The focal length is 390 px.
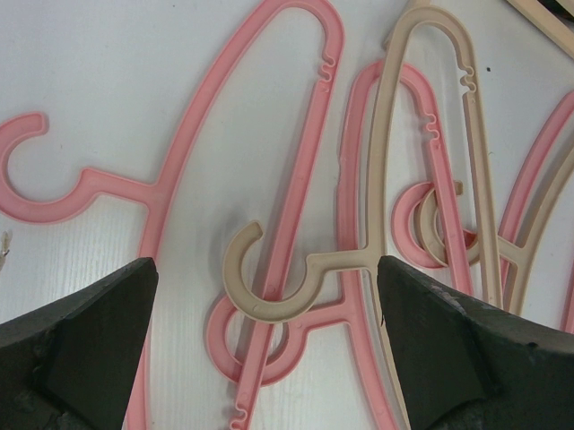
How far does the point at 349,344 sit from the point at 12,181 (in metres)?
0.281

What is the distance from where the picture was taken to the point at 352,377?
320 millimetres

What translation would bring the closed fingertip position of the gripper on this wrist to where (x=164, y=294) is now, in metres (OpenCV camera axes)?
(-0.082, 0.039, 0.132)

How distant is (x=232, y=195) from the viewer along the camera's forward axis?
0.303 meters

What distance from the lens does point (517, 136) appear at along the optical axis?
15.61 inches

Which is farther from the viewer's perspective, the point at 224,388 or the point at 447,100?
the point at 447,100

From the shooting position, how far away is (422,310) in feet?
0.349

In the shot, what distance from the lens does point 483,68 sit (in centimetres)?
39.1

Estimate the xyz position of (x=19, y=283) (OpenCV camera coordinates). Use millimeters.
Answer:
(-181, 47, 252)

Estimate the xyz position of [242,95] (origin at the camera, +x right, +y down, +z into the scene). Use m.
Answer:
(-0.036, -0.097, 0.313)

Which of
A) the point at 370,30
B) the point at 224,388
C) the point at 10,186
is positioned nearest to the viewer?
the point at 10,186

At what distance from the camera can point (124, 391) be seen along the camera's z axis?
0.120 meters

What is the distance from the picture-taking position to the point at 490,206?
0.371 metres

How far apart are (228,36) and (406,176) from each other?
7.68 inches

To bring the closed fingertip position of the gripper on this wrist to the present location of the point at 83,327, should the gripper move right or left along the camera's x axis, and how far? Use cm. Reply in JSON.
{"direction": "left", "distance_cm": 4.0}

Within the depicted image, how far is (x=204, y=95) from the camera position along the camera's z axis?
303 millimetres

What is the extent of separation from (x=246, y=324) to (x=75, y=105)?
8.11 inches

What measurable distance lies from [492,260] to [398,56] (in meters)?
0.207

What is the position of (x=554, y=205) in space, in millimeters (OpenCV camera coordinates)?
(271, -9, 402)

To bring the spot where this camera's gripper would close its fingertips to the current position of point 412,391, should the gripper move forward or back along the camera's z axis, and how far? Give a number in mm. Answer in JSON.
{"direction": "back", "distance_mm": 31}

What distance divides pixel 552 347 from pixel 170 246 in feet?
0.838

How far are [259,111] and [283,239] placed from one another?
10.6cm

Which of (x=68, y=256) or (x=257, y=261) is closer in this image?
(x=68, y=256)

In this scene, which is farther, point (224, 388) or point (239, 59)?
point (239, 59)

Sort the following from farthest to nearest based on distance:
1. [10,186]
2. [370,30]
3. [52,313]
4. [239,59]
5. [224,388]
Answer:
[370,30], [239,59], [224,388], [10,186], [52,313]

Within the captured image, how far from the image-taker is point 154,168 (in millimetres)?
287

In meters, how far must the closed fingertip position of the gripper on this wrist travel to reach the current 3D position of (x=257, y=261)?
0.157
